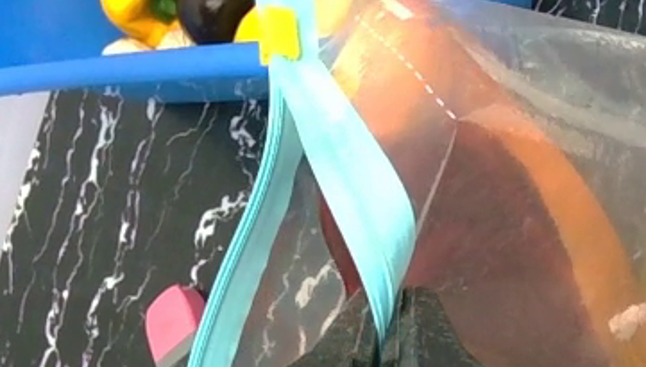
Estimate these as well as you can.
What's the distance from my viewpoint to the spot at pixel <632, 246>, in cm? Approx. 18.3 cm.
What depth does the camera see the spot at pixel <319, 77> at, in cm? Approx. 16.6 cm.
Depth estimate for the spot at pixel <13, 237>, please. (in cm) Approx. 71.3 cm.
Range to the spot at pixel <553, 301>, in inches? Approx. 6.6 in.
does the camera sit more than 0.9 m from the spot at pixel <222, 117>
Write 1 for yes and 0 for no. 0
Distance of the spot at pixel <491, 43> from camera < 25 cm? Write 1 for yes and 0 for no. 1
